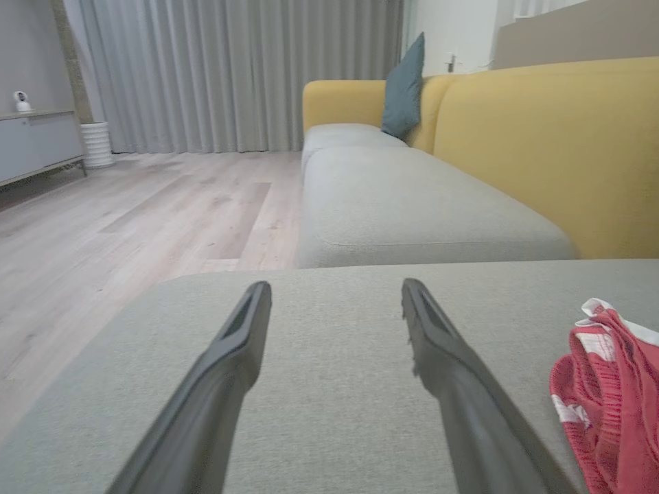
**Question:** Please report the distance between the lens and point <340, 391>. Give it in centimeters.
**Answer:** ~26.4 centimeters

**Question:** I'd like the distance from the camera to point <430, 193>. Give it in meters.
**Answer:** ~0.818 meters

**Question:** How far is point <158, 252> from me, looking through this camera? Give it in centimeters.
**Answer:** ~137.7 centimeters

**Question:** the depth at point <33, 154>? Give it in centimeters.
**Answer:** ~210.5 centimeters

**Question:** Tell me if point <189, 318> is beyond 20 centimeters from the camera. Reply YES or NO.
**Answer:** YES

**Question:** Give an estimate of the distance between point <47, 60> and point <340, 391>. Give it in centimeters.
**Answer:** ~364.6 centimeters

